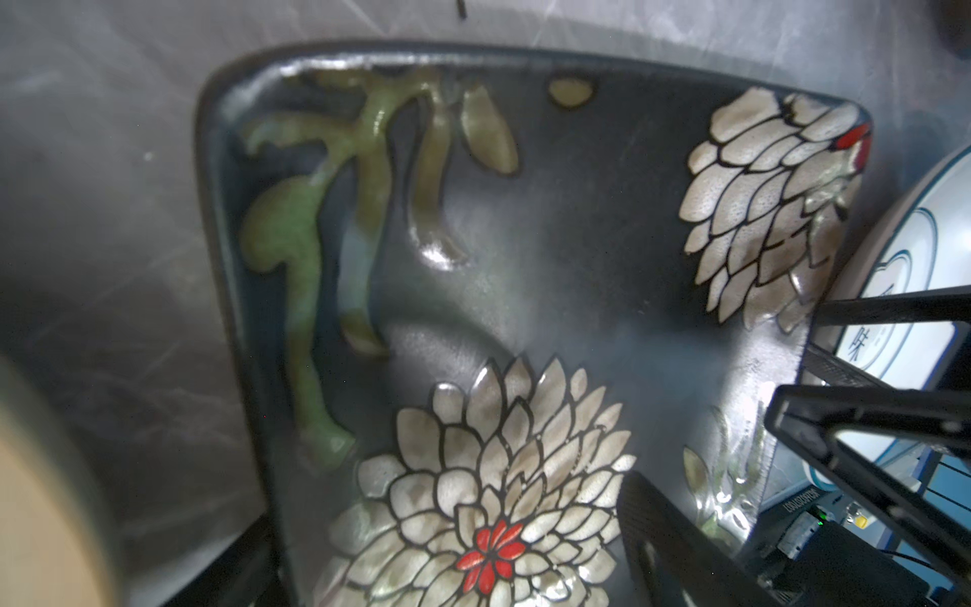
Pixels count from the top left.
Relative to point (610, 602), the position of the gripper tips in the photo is higher.
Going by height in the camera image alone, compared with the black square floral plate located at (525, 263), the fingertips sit lower.
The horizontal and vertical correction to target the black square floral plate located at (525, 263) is 1.5 cm to the right and 5.4 cm up.
